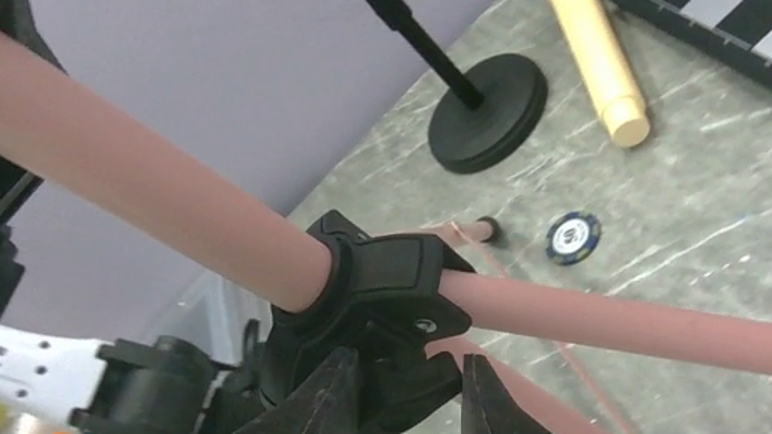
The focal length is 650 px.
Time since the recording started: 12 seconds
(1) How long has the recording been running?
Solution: 12 seconds
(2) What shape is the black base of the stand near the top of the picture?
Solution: The black base is round, like a flat disc.
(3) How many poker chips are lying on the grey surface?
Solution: There is one poker chip on the surface.
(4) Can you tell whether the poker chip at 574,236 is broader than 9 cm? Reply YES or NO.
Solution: NO
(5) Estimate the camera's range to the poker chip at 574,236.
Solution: Maybe 43.7 cm.
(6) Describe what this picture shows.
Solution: Pink tubes held together by a black connector stand over a grey marbled surface, with a poker chip, a yellow rod and a black stand with a heavy base nearby.
